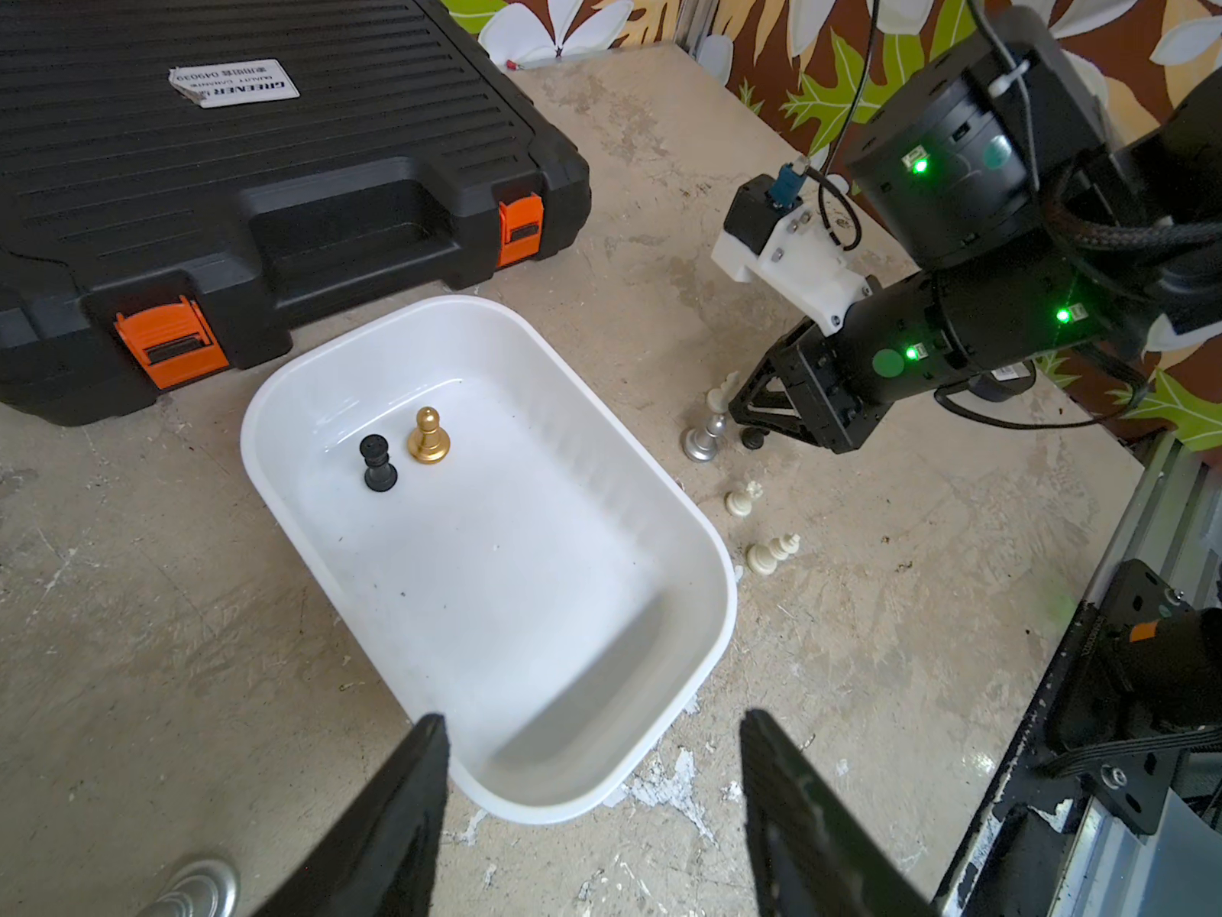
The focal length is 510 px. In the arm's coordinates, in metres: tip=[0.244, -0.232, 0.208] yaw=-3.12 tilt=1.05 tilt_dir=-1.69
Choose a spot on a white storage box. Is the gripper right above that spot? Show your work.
White storage box: pixel (527, 584)
Spot straight below the gripper: (510, 777)
Error right in the image: about 0.002 m
Error up in the image: about 0.091 m
Image right, in the arm's axes = (cos(yaw), sin(yaw)) = (cos(-3.12), sin(-3.12)) = (-1.000, -0.022)
Image up, in the arm's axes = (-sin(yaw), cos(yaw)) = (0.022, -1.000)
Move = error right * image right + error up * image up = 0.002 * (-1.000, -0.022) + 0.091 * (0.022, -1.000) = (0.000, -0.091) m
Target = tip + move = (0.244, -0.232) + (0.000, -0.091) = (0.244, -0.323) m
Length of the move = sqrt(0.000^2 + (-0.091)^2) = 0.091 m
Lined up (within 0.02 m)? 0.091 >= 0.02, so no
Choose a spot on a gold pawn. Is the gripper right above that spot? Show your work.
Gold pawn: pixel (425, 441)
Spot straight below the gripper: (510, 777)
Error right in the image: about -0.066 m
Error up in the image: about 0.163 m
Image right, in the arm's axes = (cos(yaw), sin(yaw)) = (cos(-3.12), sin(-3.12)) = (-1.000, -0.022)
Image up, in the arm's axes = (-sin(yaw), cos(yaw)) = (0.022, -1.000)
Move = error right * image right + error up * image up = -0.066 * (-1.000, -0.022) + 0.163 * (0.022, -1.000) = (0.070, -0.162) m
Target = tip + move = (0.244, -0.232) + (0.070, -0.162) = (0.314, -0.394) m
Length of the move = sqrt(0.070^2 + (-0.162)^2) = 0.176 m
Lined up (within 0.02 m)? 0.176 >= 0.02, so no
